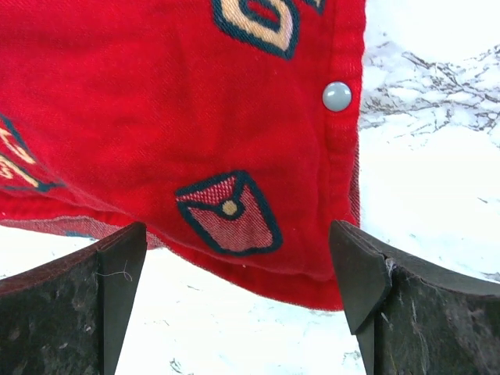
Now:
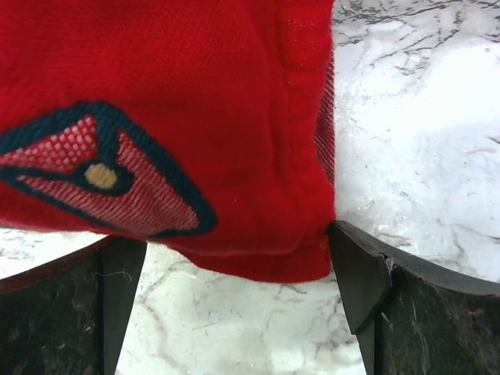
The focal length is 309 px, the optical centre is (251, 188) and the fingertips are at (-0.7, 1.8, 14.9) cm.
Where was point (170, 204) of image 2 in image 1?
[260, 227]
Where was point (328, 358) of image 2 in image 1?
[337, 367]
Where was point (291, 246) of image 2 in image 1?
[325, 271]
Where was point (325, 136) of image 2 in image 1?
[352, 194]
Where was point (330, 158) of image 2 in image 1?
[356, 211]
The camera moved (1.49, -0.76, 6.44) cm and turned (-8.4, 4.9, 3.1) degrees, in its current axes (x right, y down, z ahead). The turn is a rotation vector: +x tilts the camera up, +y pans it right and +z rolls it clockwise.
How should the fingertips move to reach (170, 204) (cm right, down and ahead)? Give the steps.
In image 1: (260, 227)
Lens distortion: small
Corrected for the turn = (260, 227) rotated by (8.4, -4.9, -3.1) degrees = (234, 182)
Disparity in x = 234 − 170 = 64 px
Pixels from centre = 234 − 251 = -17 px
Depth = (focal length × move right − pixels from centre × move ahead) / disparity = (309 × 1.49 − (-17) × 6.44) / 64 = (460.41 − (-109.48)) / 64 = 569.89 / 64 = 8.9 cm
Right of the camera = (x − centre x) × depth / focal length = (170 − 251) × 8.9 / 309 = -2.3 cm
Down from the camera = (y − centre y) × depth / focal length = (204 − 188) × 8.9 / 309 = 0.5 cm
From the fingertips = (right, down, depth) − fingertips = (-2.3, 0.5, 8.9) − (-0.7, 1.8, 14.9) = (-1.6, -1.3, -6.0) cm
Between the fingers? no
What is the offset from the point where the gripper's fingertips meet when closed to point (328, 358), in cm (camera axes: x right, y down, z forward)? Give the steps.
In image 1: (337, 367)
Lens distortion: small
Corrected for the turn = (337, 367) rotated by (8.4, -4.9, -3.1) degrees = (312, 304)
Disparity in y = 304 − 358 = -54 px
Pixels from centre = 304 − 188 = 116 px
Depth = (focal length × move down − pixels from centre × move ahead) / disparity = (309 × (-0.76) − 116 × 6.44) / (-54) = (-234.84 − 747.04) / (-54) = -981.88 / (-54) = 18.2 cm
Right of the camera ≈ 4.6 cm
Down from the camera ≈ 10.2 cm
From the fingertips = (right, down, depth) − fingertips = (4.6, 10.2, 18.2) − (-0.7, 1.8, 14.9) = (5.3, 8.4, 3.3) cm
Between the fingers? no
